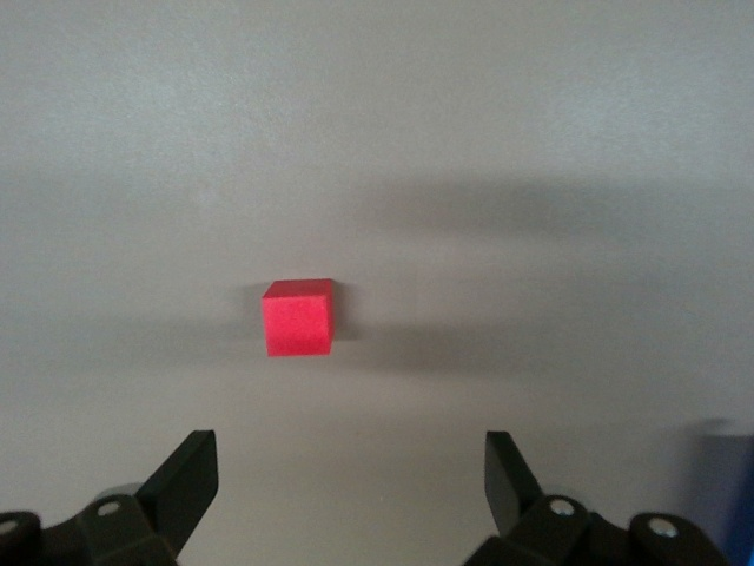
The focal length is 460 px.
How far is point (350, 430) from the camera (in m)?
0.283
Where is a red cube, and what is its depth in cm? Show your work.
Location: (297, 307)
Edge pixels: (263, 317), (332, 317)
Apparent size = 332 - 263 = 69 px
True size ~ 3.4 cm
Distance = focal length * true size / apparent size = 460 * 3.4 / 69 = 22.7 cm
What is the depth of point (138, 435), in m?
0.282
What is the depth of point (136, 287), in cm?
25.8
